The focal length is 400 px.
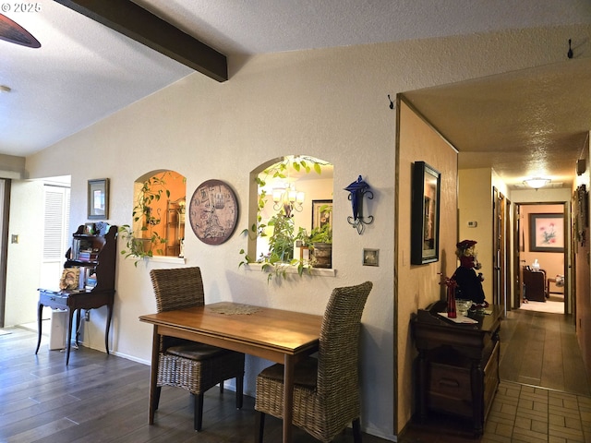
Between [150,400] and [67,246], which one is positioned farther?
[67,246]

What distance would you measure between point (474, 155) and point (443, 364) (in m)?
2.62

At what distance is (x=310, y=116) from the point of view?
10.2 ft

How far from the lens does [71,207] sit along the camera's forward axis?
4.82m

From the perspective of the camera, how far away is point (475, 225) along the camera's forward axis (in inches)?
209

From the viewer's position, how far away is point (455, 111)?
10.1 feet

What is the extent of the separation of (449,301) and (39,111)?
14.7ft

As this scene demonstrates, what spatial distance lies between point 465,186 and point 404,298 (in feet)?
10.2

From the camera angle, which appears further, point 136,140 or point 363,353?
point 136,140

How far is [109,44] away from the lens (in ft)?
10.4

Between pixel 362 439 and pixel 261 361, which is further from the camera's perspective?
pixel 261 361

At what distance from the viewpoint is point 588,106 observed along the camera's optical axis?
9.30 feet

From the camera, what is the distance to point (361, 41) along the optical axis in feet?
9.21

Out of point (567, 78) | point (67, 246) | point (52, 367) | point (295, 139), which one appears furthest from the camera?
point (67, 246)

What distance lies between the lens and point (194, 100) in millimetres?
3840

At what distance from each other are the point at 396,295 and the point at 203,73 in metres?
2.42

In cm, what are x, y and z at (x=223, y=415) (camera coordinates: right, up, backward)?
(-53, -143, -293)

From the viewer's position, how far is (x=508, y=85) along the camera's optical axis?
255 centimetres

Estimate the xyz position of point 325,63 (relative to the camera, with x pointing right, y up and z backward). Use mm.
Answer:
(230, 1212, -3047)

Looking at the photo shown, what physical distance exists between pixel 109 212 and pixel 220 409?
8.33 feet

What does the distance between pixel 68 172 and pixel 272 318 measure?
3.62 m

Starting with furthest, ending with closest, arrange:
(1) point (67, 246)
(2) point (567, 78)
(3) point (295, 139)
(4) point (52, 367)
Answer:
(1) point (67, 246)
(4) point (52, 367)
(3) point (295, 139)
(2) point (567, 78)

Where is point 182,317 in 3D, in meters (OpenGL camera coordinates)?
(-0.80, -0.68, -2.80)
